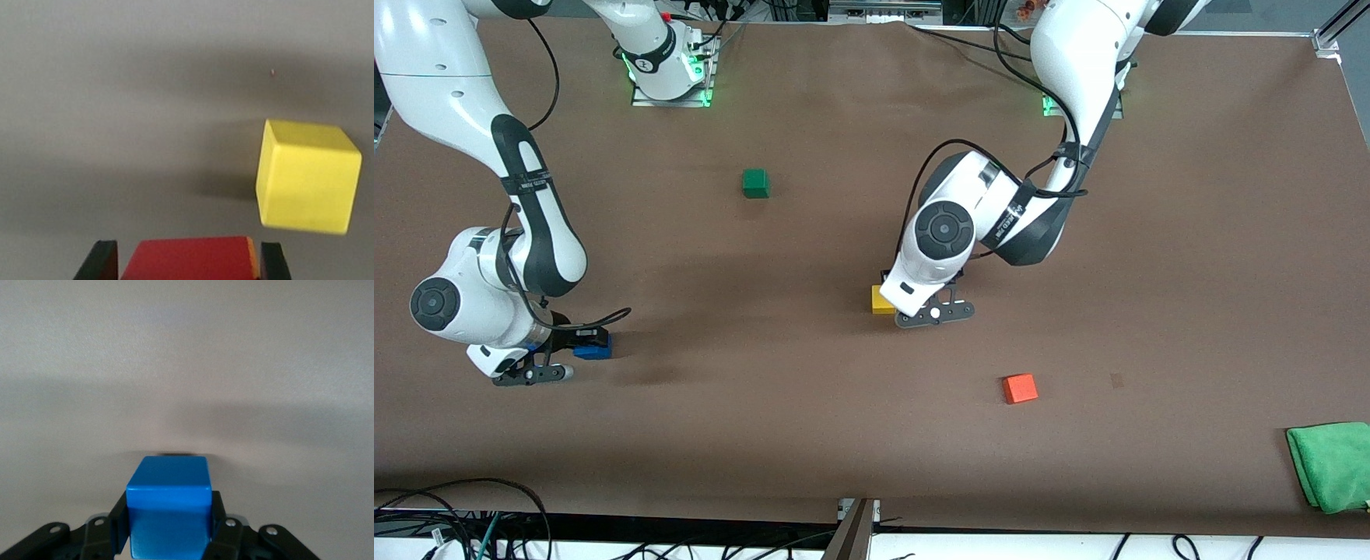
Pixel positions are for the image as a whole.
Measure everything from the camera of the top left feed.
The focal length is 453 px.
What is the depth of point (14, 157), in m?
0.30
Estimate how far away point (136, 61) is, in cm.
28.2
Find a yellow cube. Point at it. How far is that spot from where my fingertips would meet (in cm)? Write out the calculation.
Where the fingertips would meet: at (187, 265), depth ≈ 16.4 cm
Yellow cube: at (307, 175), depth ≈ 25.0 cm
Forward = object depth − fingertip depth = 25.0 − 16.4 = 8.6 cm
Right of the fingertips ≈ 6.1 cm
Down from the fingertips ≈ -1.8 cm
Distance = √(forward² + right² + down²) = √(8.6² + 6.1² + (-1.8)²) = 10.7 cm
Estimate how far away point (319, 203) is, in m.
0.25
